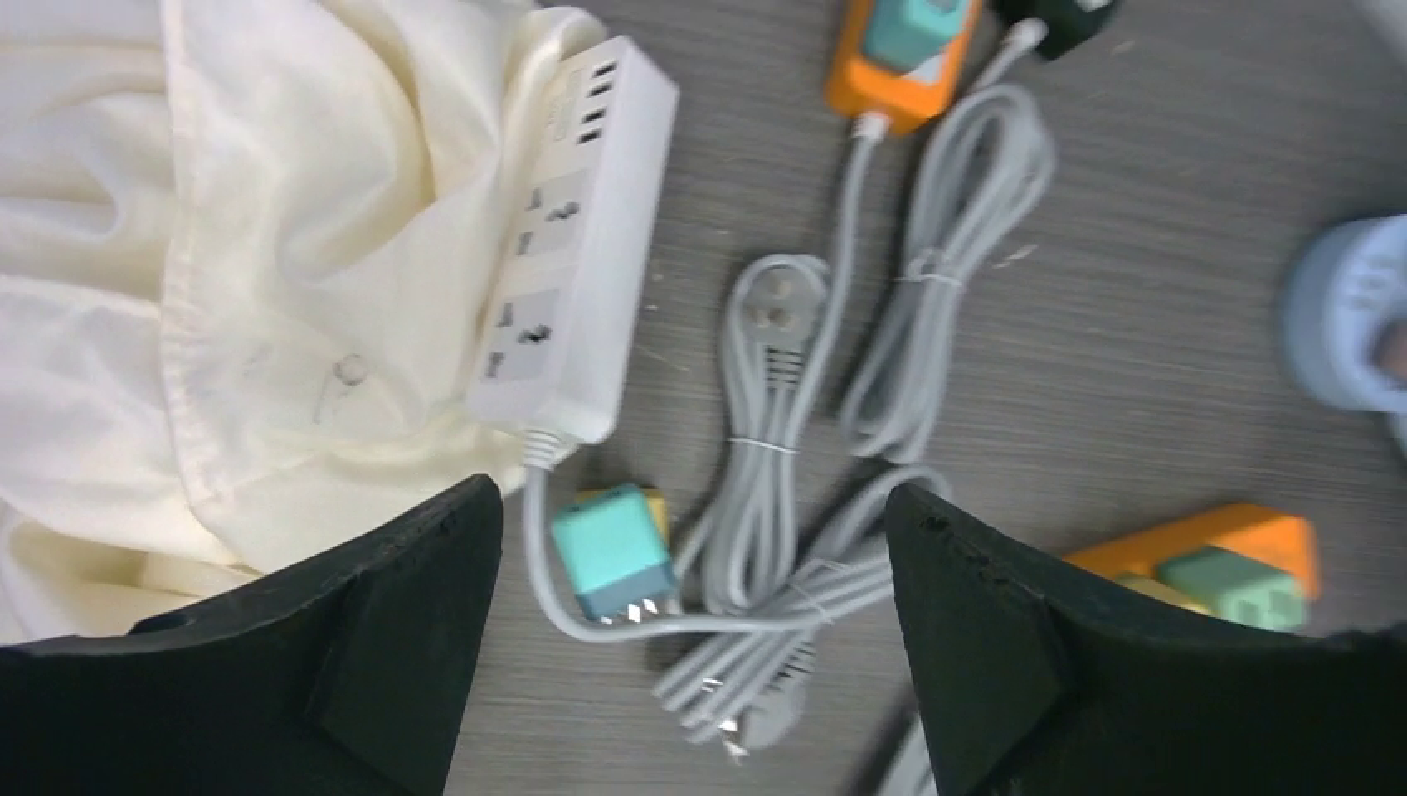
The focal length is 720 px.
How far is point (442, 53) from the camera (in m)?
0.257
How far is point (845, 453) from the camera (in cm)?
36.1
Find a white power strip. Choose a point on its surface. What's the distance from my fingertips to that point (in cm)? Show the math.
Where the fingertips would meet: at (691, 488), depth: about 14.9 cm
White power strip: at (559, 319), depth: about 24.6 cm
Ahead = object depth - fingertip depth = 24.6 - 14.9 = 9.7 cm
Right of the fingertips: about -4.7 cm
Down from the fingertips: about -4.7 cm
Straight-line distance = sqrt(ahead^2 + right^2 + down^2) = sqrt(9.7^2 + (-4.7)^2 + (-4.7)^2) = 11.8 cm
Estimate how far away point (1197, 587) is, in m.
0.333
